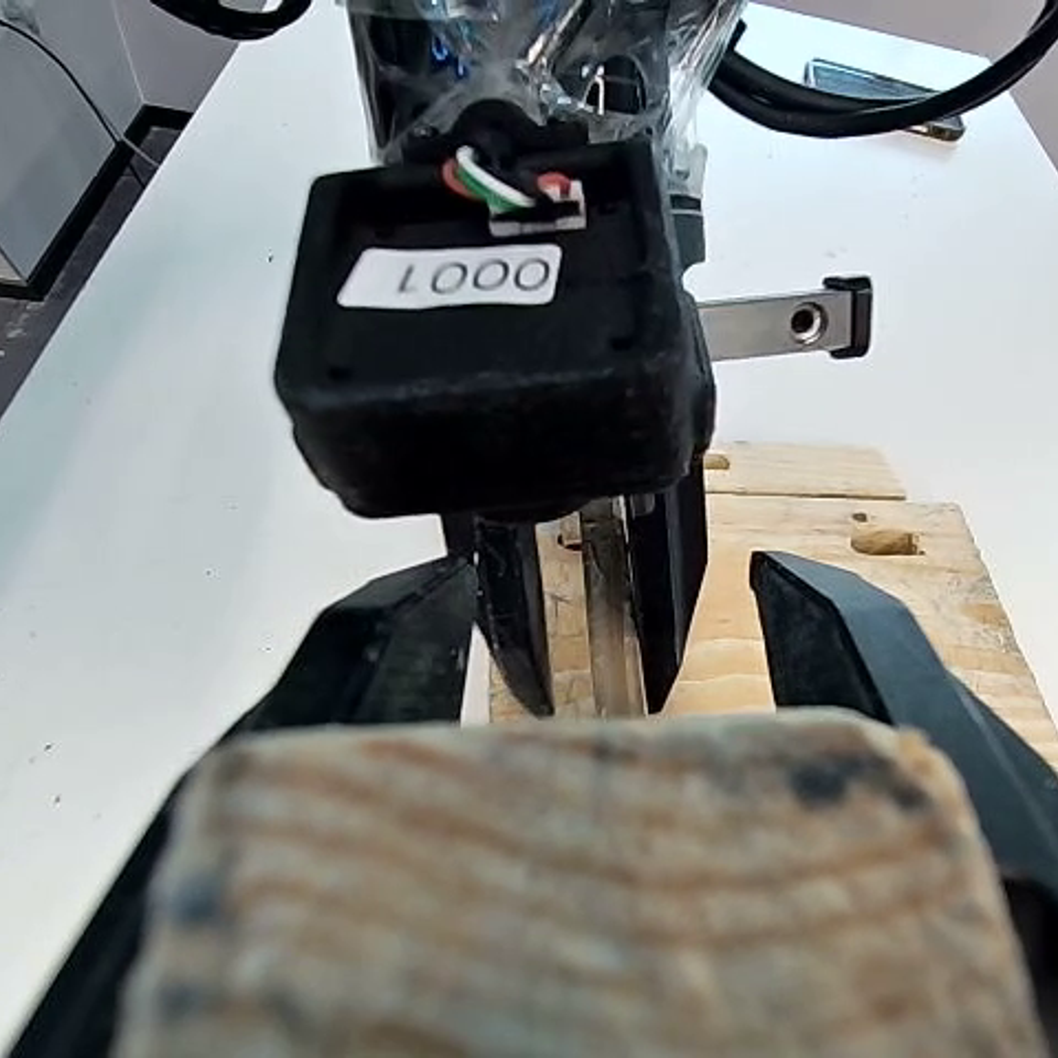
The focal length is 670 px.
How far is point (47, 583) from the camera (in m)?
0.260
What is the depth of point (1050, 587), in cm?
33.6
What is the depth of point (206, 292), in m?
0.353
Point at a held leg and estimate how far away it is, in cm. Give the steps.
Position in the image: (567, 882)
Edge pixels: (150, 883), (999, 883)
Apparent size = 999 - 150 = 849 px
Physical size ~ 6.7 cm
Depth = focal length * physical size / apparent size = 670 * 6.7 / 849 = 5.3 cm
